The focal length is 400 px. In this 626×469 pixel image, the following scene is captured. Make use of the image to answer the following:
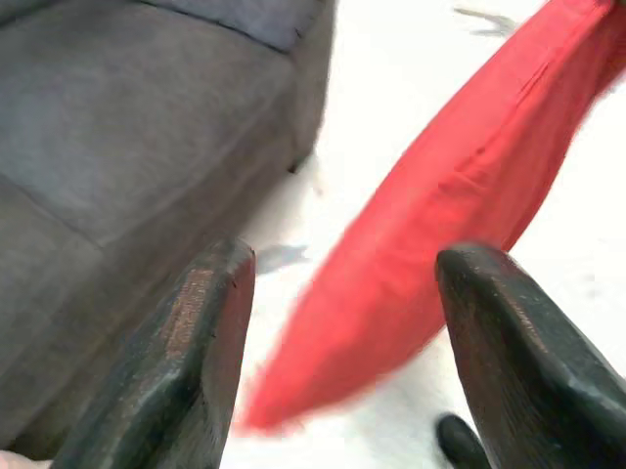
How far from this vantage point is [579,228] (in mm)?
952

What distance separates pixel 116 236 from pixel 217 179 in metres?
0.193

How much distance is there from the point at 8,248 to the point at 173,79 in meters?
0.340

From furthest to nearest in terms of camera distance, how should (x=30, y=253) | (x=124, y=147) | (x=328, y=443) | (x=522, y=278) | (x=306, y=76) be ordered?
(x=306, y=76), (x=328, y=443), (x=124, y=147), (x=30, y=253), (x=522, y=278)

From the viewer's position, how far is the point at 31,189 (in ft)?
1.722

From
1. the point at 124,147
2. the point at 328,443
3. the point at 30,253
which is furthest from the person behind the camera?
the point at 328,443

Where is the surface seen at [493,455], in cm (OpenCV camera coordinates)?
(3.3, 4.2, 7.4)

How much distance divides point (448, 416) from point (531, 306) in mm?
751

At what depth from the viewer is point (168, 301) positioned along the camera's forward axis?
0.221ft

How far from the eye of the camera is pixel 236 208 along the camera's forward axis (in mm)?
808

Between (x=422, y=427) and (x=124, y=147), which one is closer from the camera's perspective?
(x=124, y=147)

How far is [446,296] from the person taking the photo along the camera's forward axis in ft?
0.312

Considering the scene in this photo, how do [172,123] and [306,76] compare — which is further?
[306,76]

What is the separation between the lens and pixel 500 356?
0.068 meters

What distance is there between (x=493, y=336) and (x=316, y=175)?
1.002m

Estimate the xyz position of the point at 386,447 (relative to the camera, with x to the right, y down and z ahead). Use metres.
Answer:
(0.121, 0.371, 0.681)

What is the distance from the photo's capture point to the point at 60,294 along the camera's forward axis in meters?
0.495

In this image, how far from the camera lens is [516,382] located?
0.209 feet

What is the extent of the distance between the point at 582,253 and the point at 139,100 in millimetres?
970

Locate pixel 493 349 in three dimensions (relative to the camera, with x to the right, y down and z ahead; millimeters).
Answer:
(32, 21, 71)

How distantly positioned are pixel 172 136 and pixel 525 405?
61.3 centimetres

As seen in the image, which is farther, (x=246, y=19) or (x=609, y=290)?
(x=609, y=290)

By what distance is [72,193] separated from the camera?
526 millimetres
